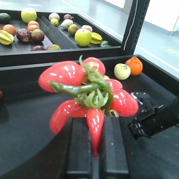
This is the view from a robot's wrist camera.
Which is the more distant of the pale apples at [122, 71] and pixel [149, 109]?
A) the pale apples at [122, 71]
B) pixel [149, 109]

A

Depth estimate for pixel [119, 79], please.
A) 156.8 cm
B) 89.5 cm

B

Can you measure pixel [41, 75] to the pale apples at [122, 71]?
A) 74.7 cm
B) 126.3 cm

A

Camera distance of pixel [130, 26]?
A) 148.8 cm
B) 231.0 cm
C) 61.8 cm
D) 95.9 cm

D

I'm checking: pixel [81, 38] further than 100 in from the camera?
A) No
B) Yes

A

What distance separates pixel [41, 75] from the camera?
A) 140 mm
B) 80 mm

A

